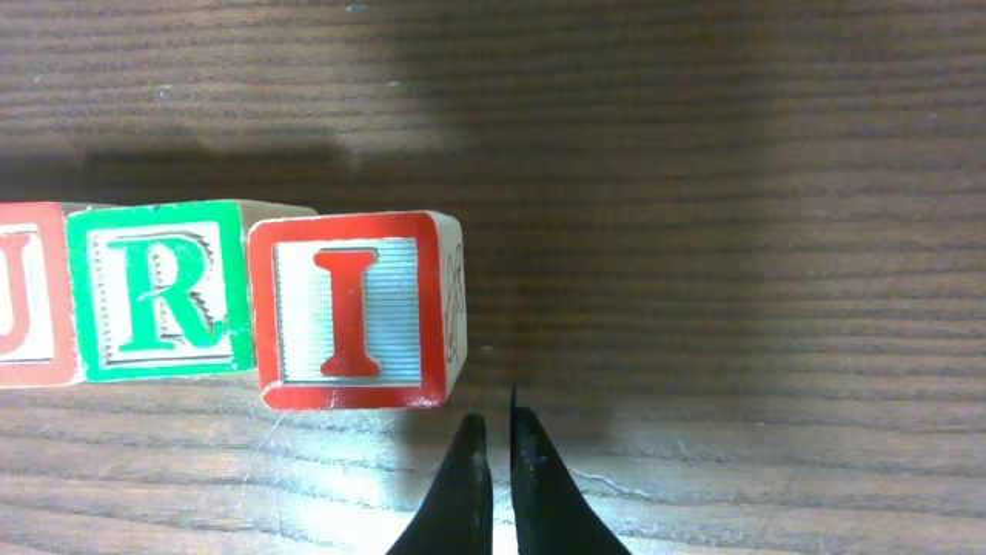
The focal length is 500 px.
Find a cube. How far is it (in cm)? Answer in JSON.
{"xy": [358, 285], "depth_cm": 7.6}
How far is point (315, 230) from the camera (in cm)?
7.5
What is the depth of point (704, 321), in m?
0.102
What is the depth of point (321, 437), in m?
0.110
